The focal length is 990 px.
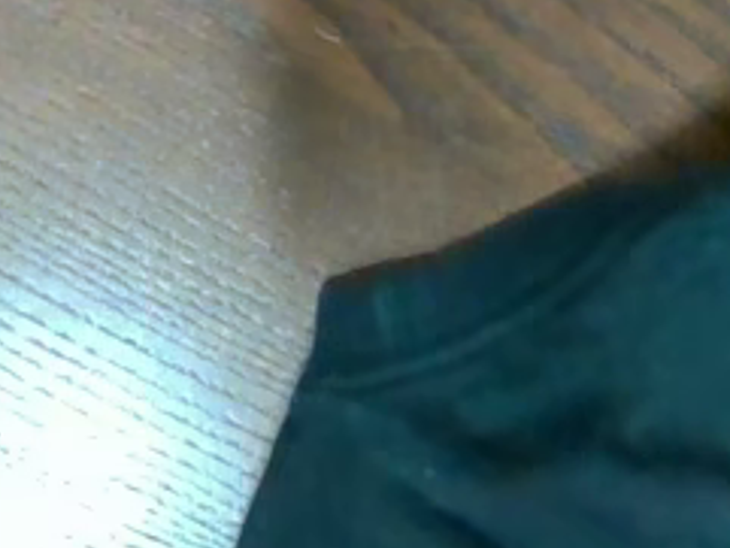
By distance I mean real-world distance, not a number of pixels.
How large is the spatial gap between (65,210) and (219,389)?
0.173 ft

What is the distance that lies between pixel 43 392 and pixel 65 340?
13mm

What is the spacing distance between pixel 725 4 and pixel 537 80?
1.94 inches

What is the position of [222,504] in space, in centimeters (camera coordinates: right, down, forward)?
(-3.3, 5.4, 23.3)

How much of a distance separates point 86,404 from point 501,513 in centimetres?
10.0

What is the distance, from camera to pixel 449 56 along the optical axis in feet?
0.737

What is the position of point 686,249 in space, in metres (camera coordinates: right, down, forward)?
(0.077, -0.006, 0.232)

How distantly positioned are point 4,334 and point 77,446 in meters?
0.030

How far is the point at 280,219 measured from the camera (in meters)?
0.227

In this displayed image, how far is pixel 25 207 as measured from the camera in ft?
0.730

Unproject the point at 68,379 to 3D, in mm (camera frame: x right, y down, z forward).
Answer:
(-66, 24, 227)

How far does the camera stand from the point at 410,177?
22.7cm

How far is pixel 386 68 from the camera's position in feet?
0.735

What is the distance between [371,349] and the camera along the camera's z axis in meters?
0.230

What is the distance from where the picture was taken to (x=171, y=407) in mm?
230

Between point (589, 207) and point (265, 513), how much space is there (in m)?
0.105

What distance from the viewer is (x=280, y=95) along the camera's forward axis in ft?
0.732

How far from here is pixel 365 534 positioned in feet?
0.769
